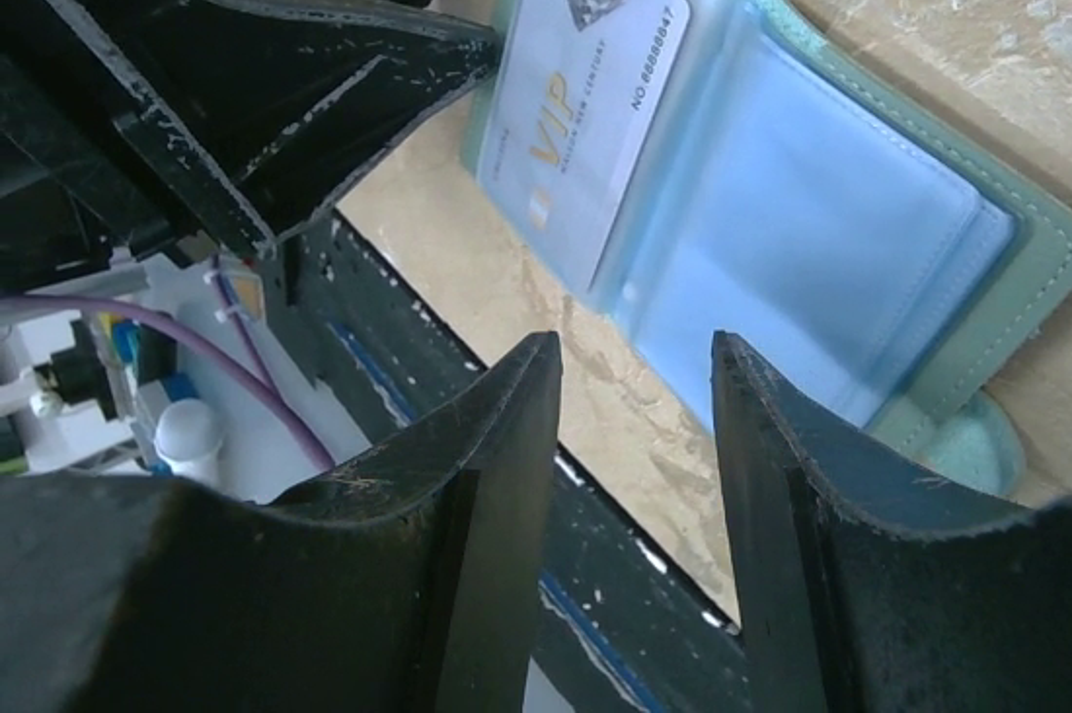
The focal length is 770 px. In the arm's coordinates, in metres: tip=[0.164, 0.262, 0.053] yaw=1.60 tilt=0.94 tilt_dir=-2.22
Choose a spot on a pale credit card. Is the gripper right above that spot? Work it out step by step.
Pale credit card: at (599, 30)
Going straight down, the gripper lands at: (738, 305)
Offset right in the image ~ -0.043 m
Offset up in the image ~ 0.057 m
Image right, in the arm's axes = (cos(yaw), sin(yaw)) = (cos(1.60), sin(1.60)) = (-0.029, 1.000)
Image up, in the arm's axes = (-sin(yaw), cos(yaw)) = (-1.000, -0.029)
Move = offset right * image right + offset up * image up = -0.043 * (-0.029, 1.000) + 0.057 * (-1.000, -0.029) = (-0.056, -0.045) m
New position = tip + move = (0.164, 0.262) + (-0.056, -0.045) = (0.108, 0.217) m
Distance to move = sqrt((-0.056)**2 + (-0.045)**2) = 0.072 m
Lined up (within 0.02 m)? 0.072 >= 0.02, so no
